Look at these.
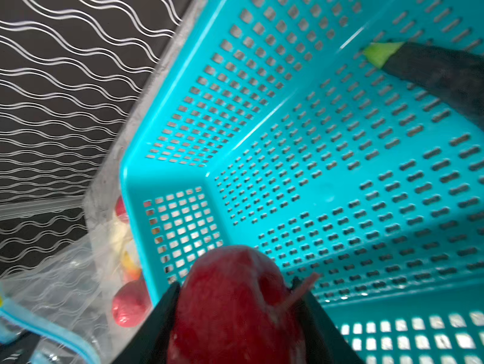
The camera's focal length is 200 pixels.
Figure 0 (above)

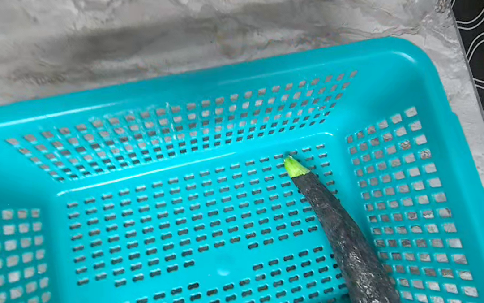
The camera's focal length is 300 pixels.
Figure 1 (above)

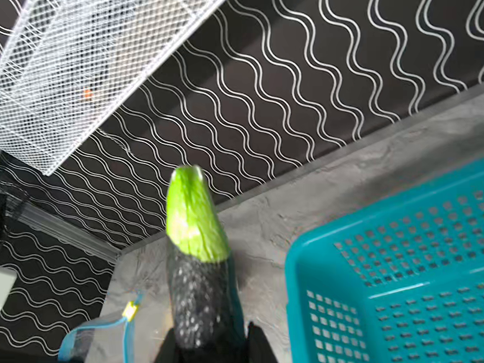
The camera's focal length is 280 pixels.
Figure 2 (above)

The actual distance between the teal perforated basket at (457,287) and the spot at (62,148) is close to 461 mm.
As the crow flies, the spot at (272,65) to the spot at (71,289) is 728 mm.
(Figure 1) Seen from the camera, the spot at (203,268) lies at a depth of 271 mm.
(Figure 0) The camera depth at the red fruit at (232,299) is 68 mm.
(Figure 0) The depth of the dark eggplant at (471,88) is 115 mm.
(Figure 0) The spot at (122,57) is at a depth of 352 mm.
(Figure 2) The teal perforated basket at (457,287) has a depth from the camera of 291 mm.
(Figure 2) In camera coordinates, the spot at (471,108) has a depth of 377 mm.
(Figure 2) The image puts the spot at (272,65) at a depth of 409 mm.
